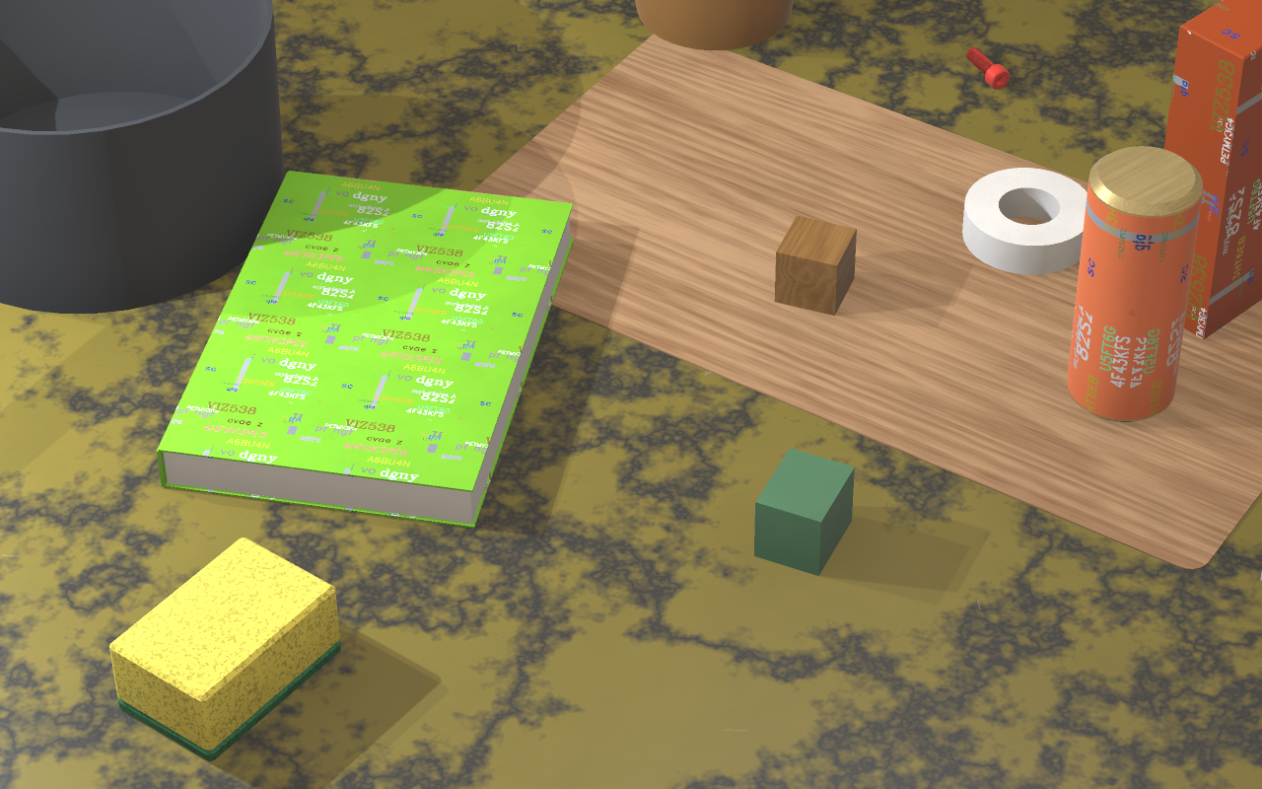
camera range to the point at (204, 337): 1.62 m
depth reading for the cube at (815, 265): 1.61 m
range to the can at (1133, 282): 1.50 m
